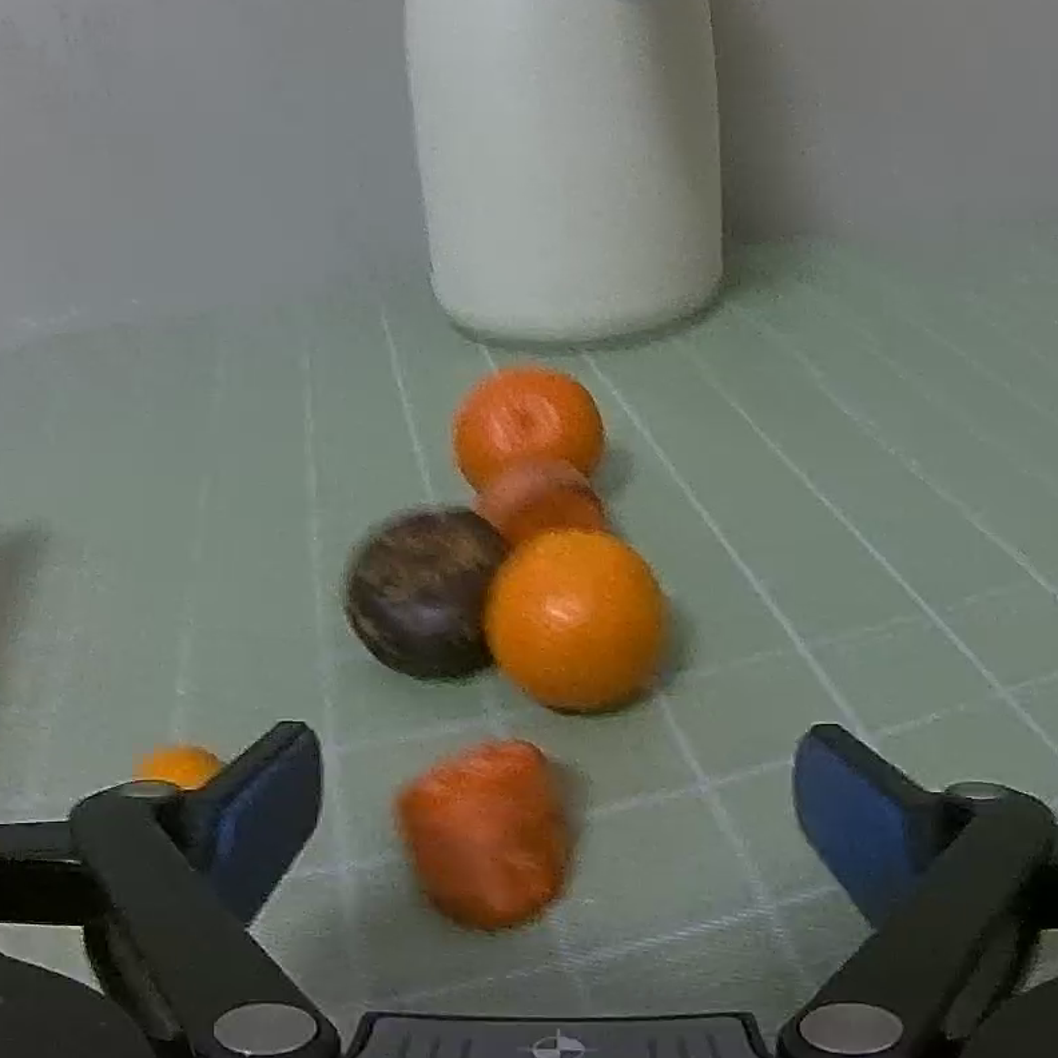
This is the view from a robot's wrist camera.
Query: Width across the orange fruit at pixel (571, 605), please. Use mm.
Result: roughly 36 mm
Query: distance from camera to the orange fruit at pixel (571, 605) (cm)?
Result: roughly 19.5 cm
